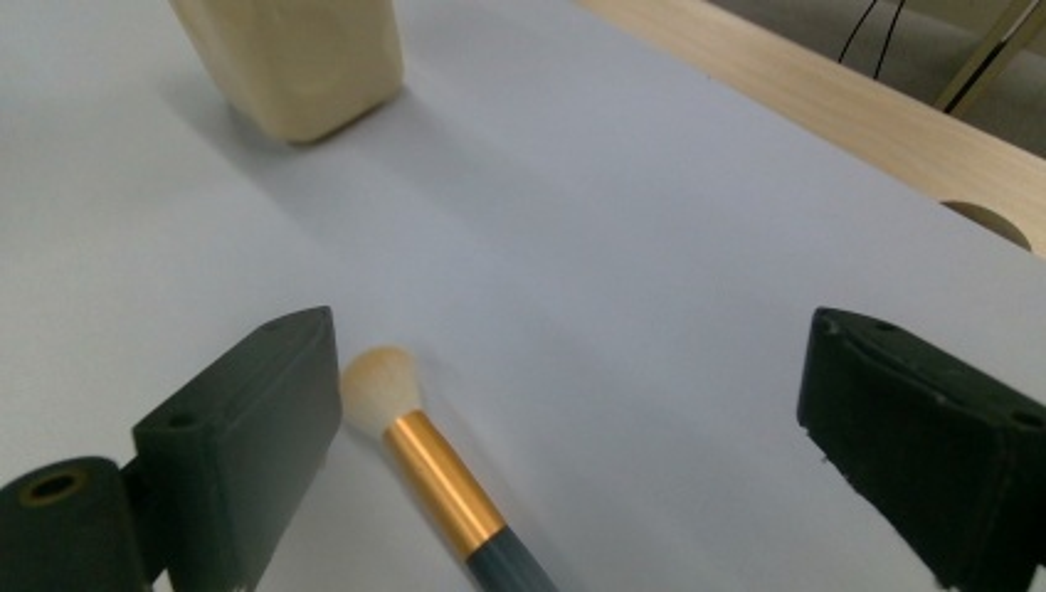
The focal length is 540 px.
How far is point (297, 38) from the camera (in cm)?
22.4
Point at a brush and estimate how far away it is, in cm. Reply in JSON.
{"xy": [383, 410], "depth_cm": 17.0}
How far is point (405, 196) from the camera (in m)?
0.249
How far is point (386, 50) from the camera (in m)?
0.258
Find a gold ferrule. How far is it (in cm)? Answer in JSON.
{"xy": [455, 499], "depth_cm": 16.0}
